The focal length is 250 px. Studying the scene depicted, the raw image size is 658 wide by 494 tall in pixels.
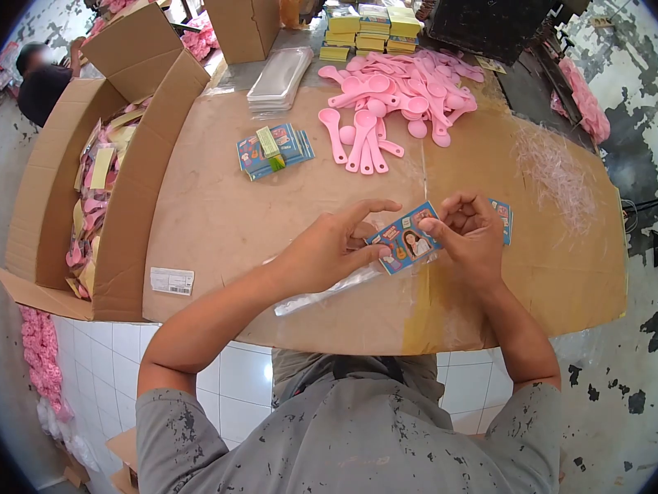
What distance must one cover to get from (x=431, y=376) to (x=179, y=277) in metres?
0.54

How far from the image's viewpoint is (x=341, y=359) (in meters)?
0.44

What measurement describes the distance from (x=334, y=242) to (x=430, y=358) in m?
0.42

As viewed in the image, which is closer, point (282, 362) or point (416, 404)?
point (416, 404)

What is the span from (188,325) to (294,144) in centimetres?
30.0

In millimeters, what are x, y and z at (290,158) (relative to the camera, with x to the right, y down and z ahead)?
(-61, -137, 376)

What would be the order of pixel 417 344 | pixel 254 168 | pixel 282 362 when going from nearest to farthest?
1. pixel 417 344
2. pixel 254 168
3. pixel 282 362

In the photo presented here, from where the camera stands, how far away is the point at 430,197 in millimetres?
366

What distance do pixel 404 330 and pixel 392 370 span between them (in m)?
0.16

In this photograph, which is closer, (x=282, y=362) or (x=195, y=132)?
(x=195, y=132)

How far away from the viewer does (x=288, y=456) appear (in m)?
0.21

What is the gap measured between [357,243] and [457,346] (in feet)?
0.74

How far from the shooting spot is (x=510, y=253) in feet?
1.16

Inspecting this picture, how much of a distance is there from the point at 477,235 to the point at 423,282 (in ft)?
0.37

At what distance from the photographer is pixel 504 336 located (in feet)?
0.96

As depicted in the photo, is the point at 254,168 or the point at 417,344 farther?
the point at 254,168

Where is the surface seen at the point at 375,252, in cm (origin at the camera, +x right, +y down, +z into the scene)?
(5.4, 0.6, 29.5)

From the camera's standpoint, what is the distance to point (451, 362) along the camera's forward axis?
3.587 ft

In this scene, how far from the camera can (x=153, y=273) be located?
352mm

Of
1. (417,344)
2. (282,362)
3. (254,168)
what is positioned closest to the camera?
(417,344)

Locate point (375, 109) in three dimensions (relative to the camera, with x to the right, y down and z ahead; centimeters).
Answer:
(7.5, -22.8, 37.1)

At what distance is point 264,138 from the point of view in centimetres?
35.9

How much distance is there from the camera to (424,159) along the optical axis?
14.97 inches
